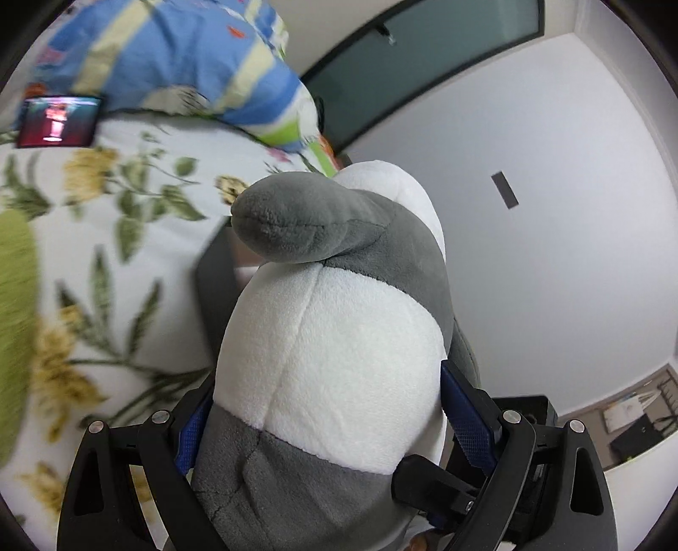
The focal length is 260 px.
- I want the one farther from the camera, the surface at column 454, row 226 or the floral bedsheet at column 127, row 237.
- the surface at column 454, row 226
- Which is farther from the spot the photo was taken from, the surface at column 241, row 327 or the surface at column 538, row 282?
- the surface at column 538, row 282
- Which of the surface at column 172, row 129 and the surface at column 493, row 226 is the camera farther from?
- the surface at column 493, row 226
- which of the surface at column 355, row 275 and the surface at column 187, row 201 does the camera see from farther away
- the surface at column 187, row 201
- What is the true 3D distance from the floral bedsheet at column 127, row 237 to the surface at column 187, row 201 in centimeters? Roughly is fine. Spell it out.
- ten centimetres
- Could you work out the distance between the surface at column 538, row 282 and the surface at column 241, row 327 in centimeters? Roughly is fine. Spell it out.
- one hundred ninety-five centimetres
